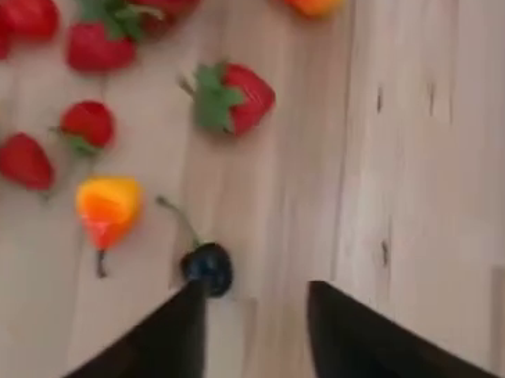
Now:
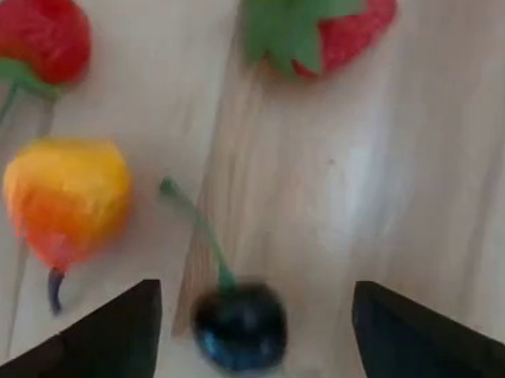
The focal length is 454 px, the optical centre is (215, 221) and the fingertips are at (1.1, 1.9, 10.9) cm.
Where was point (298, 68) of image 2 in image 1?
[226, 131]
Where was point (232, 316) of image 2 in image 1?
[200, 259]
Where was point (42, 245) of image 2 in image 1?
[97, 229]
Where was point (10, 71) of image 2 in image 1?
[74, 142]
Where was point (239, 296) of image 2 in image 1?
[204, 251]
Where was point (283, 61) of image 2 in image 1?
[219, 128]
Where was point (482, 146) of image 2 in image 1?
[333, 164]
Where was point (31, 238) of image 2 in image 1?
[91, 225]
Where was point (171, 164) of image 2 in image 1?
[162, 187]
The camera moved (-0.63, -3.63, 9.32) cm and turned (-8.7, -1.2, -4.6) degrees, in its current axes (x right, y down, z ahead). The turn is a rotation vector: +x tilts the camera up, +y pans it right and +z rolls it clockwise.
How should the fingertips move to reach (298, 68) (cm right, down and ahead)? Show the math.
Same point in image 1: (226, 131)
Lens distortion: small
Without the rotation = (226, 131) rotated by (8.7, 1.2, 4.6) degrees = (247, 58)
Disparity in x = 247 - 298 = -51 px
Pixels from centre = 247 - 215 = 32 px
Depth = (focal length * move right - pixels from centre * move ahead) / disparity = (454 * (-0.63) - 32 * 9.32) / (-51) = (-286.02 - 298.24) / (-51) = -584.26 / (-51) = 11.5 cm
Right of the camera = (x - centre x) * depth / focal length = (298 - 215) * 11.5 / 454 = 2.1 cm
Down from the camera = (y - centre y) * depth / focal length = (68 - 221) * 11.5 / 454 = -3.9 cm
From the fingertips = (right, down, depth) - fingertips = (2.1, -3.9, 11.5) - (1.1, 1.9, 10.9) = (1.0, -5.8, 0.6) cm
Between the fingers? no
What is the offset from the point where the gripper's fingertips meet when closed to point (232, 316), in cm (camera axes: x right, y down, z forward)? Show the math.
Same point in image 1: (200, 259)
Lens distortion: small
Without the rotation = (200, 259) rotated by (8.7, 1.2, 4.6) degrees = (209, 189)
Disparity in y = 189 - 316 = -127 px
Pixels from centre = 189 - 221 = -32 px
Depth = (focal length * move down - pixels from centre * move ahead) / disparity = (454 * (-3.63) - (-32) * 9.32) / (-127) = (-1648.02 - (-298.24)) / (-127) = -1349.78 / (-127) = 10.6 cm
Right of the camera = (x - centre x) * depth / focal length = (232 - 215) * 10.6 / 454 = 0.4 cm
Down from the camera = (y - centre y) * depth / focal length = (316 - 221) * 10.6 / 454 = 2.2 cm
From the fingertips = (right, down, depth) - fingertips = (0.4, 2.2, 10.6) - (1.1, 1.9, 10.9) = (-0.7, 0.3, -0.3) cm
Between the fingers? yes
